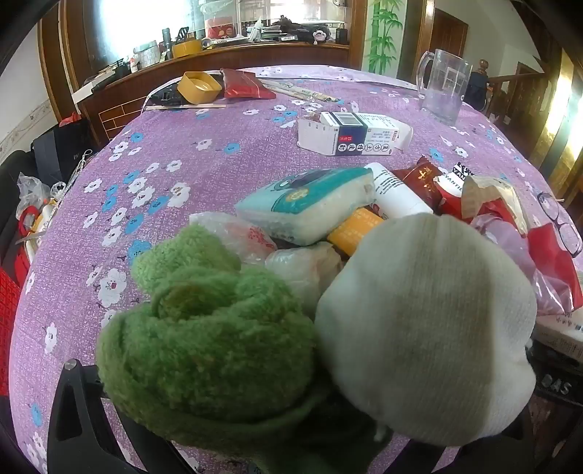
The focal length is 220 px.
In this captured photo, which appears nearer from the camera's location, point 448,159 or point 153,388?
point 153,388

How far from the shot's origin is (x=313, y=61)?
0.542 m

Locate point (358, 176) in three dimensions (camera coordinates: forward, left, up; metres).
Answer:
(0.100, -0.033, 0.032)

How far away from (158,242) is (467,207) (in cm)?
21.9

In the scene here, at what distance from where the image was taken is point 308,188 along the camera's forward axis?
0.096 m

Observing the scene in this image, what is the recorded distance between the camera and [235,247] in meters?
0.093

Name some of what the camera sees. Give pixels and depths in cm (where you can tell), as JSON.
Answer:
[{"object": "yellow lid", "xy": [199, 86], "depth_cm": 29.4}, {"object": "red packet", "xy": [245, 86], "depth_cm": 29.8}, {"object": "teal tissue pack", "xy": [309, 205], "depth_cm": 9.0}, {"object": "white tube", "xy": [396, 193], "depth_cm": 13.3}, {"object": "medicine carton", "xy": [353, 132], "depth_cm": 18.5}, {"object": "pale grey sock", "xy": [426, 328]}]

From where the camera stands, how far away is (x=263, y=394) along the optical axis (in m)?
0.045

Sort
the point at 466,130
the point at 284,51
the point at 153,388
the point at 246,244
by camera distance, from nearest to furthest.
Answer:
the point at 153,388, the point at 246,244, the point at 466,130, the point at 284,51

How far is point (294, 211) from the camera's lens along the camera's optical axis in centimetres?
9.0

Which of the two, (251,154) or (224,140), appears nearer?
(251,154)

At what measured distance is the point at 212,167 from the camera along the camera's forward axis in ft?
0.627

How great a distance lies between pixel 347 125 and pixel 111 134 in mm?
1117

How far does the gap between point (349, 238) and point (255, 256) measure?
0.134ft

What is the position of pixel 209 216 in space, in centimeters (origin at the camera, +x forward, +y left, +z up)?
(10.6, 4.0, 1.3)

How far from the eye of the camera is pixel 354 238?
0.310 feet

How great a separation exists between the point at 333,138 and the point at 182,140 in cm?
18.0

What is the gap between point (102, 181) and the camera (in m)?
0.189
